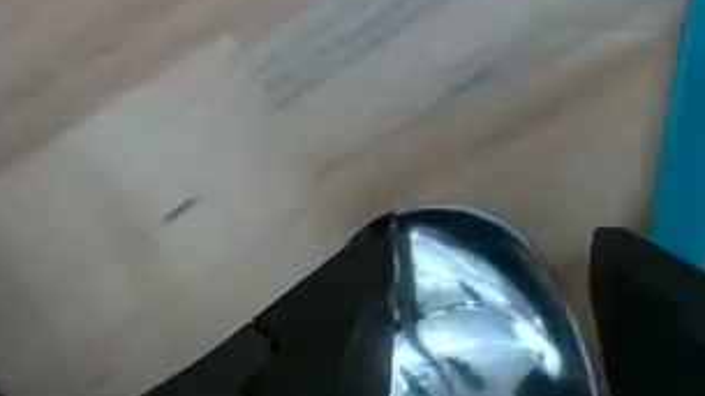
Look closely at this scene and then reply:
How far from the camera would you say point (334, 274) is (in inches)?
3.52

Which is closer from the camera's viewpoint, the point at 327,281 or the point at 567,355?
the point at 327,281

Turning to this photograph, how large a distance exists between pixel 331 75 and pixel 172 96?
0.029 metres

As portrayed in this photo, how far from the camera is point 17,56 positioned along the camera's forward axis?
13.7cm

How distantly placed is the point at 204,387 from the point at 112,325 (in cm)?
8.3

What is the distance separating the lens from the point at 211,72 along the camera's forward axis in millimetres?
128

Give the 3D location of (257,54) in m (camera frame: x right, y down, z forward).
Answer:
(-0.015, -0.024, 0.125)

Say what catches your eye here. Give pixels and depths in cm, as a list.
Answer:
- spoon (470, 353): 11.4 cm

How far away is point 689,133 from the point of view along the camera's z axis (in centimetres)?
10.8

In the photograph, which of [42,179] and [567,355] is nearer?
[567,355]

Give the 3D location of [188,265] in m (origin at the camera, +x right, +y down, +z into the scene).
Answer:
(-0.028, 0.011, 0.136)

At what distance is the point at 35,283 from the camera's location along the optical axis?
14.4cm

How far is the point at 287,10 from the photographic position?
12.2cm

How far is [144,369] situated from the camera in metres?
0.141

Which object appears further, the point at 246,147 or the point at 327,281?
the point at 246,147

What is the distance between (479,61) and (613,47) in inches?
0.82

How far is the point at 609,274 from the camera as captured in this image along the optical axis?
0.095 meters
